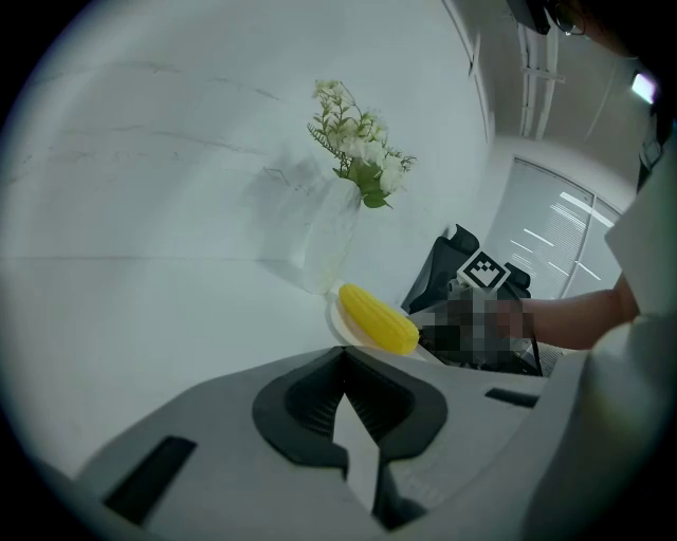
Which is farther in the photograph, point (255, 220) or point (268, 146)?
point (255, 220)

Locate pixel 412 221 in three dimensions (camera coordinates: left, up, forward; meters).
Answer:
(-0.328, 0.225, 0.674)

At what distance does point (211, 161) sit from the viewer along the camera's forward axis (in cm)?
18.6

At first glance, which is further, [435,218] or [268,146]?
[435,218]

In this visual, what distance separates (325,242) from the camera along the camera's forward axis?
0.26 m

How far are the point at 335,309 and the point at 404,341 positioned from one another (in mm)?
125

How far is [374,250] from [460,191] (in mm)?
976

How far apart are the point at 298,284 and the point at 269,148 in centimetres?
26.3

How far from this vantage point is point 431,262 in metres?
1.15

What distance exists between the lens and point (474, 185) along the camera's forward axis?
1156 mm

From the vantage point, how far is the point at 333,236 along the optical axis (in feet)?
0.84

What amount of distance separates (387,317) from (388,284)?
0.66 meters

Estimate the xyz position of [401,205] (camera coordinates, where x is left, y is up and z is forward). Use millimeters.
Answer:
(-233, 248, 559)

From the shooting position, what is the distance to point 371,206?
25.4 centimetres

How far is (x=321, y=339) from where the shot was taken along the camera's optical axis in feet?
0.66

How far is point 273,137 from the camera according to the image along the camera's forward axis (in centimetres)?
22.6

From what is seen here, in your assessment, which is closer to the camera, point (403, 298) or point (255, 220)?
point (255, 220)

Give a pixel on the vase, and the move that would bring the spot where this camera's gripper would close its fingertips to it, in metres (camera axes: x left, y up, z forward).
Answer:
(331,248), offset (0.022, 0.090, 0.153)

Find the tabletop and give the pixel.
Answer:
(128, 263)
